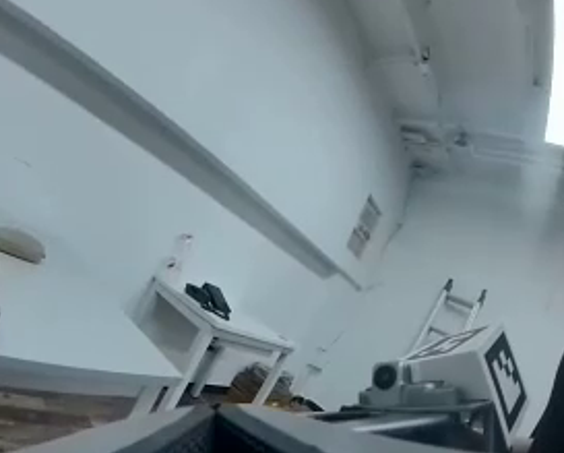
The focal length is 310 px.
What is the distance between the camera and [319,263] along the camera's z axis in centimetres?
279.2

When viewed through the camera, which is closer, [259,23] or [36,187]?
[36,187]

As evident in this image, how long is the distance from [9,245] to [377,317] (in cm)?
335.5

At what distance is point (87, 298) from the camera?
26.87 inches

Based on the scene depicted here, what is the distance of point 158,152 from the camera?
145.8cm

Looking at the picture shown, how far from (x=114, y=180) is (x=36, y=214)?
1.277 ft

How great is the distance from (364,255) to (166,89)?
2.534 meters

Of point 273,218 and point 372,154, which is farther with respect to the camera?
point 372,154

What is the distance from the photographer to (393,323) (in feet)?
10.518

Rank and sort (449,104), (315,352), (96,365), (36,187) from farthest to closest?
(315,352) > (449,104) > (36,187) > (96,365)

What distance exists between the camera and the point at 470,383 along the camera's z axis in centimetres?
19.3

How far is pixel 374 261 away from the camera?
3.478 meters

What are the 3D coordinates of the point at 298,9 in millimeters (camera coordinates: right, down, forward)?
(142, -1342, 1780)

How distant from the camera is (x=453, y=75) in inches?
96.80

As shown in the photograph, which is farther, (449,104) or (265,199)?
(449,104)

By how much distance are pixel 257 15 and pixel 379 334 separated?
3.048 m

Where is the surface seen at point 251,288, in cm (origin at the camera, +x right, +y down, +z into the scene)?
(-21.7, 44.6, 220.1)

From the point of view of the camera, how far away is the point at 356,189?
9.026 feet

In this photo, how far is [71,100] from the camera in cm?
109.9

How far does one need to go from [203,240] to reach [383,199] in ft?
6.972

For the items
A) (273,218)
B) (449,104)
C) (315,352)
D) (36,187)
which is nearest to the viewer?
(36,187)

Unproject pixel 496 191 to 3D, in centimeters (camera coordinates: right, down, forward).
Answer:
(240.6, -42.7, 328.2)

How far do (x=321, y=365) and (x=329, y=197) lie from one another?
6.283 feet
